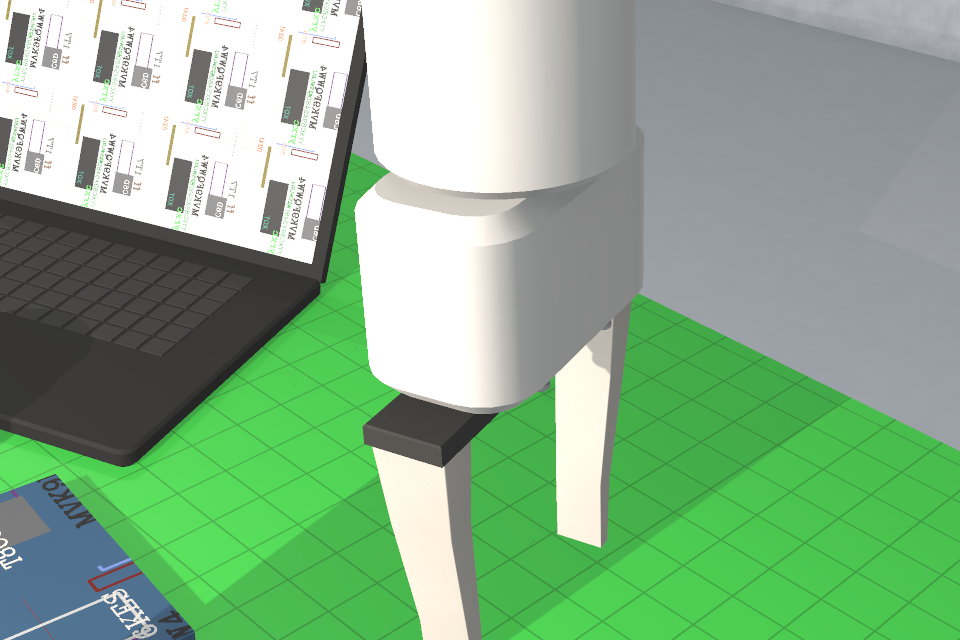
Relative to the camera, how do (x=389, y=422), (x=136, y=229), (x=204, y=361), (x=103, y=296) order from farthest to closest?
1. (x=136, y=229)
2. (x=103, y=296)
3. (x=204, y=361)
4. (x=389, y=422)

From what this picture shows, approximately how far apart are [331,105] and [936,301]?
65.71 inches

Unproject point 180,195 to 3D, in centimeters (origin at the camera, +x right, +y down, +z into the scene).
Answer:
(-21.2, -8.8, 107.1)

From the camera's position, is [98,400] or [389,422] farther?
[98,400]

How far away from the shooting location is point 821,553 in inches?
32.42

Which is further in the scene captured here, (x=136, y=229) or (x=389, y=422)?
(x=136, y=229)

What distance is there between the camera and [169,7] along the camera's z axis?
1067 mm

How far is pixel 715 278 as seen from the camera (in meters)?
2.50

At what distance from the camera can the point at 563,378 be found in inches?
17.26

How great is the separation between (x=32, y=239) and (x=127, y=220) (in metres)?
0.07

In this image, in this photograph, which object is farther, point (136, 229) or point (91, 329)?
point (136, 229)

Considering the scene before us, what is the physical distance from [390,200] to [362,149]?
2.57 m

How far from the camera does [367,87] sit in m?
3.15

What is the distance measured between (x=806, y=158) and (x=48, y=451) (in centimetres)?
227.5

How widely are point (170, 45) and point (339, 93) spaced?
13.7 centimetres

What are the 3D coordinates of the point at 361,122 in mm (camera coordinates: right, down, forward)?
(-235, -391, 2996)

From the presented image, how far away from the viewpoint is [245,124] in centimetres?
105.1

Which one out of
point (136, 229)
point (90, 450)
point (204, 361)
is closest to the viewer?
point (90, 450)

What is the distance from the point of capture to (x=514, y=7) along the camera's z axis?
12.44 inches

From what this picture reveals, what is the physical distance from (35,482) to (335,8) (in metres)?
0.39

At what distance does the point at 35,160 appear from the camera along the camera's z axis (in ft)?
3.65

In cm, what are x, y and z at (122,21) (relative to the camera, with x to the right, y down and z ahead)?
(-25.5, -21.3, 108.0)

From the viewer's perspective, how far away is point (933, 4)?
3.41m
